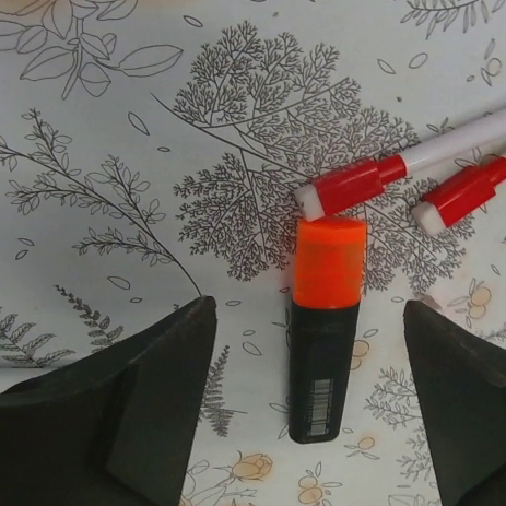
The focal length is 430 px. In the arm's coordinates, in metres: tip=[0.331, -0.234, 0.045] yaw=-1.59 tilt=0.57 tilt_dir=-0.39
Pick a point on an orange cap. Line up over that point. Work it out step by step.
Orange cap: pixel (329, 255)
Spot straight below the gripper: (300, 293)
Error right in the image ≈ 0.010 m
Error up in the image ≈ 0.016 m
Image right, in the arm's axes = (cos(yaw), sin(yaw)) = (cos(-1.59), sin(-1.59)) = (-0.019, -1.000)
Image up, in the arm's axes = (-sin(yaw), cos(yaw)) = (1.000, -0.019)
Move = error right × image right + error up × image up = 0.010 × (-0.019, -1.000) + 0.016 × (1.000, -0.019) = (0.016, -0.010) m
New position = tip + move = (0.331, -0.234) + (0.016, -0.010) = (0.347, -0.244) m
Distance to move = √(0.016² + (-0.010)²) = 0.019 m
Lined up already (within 0.02 m)? 0.019 < 0.02, so yes
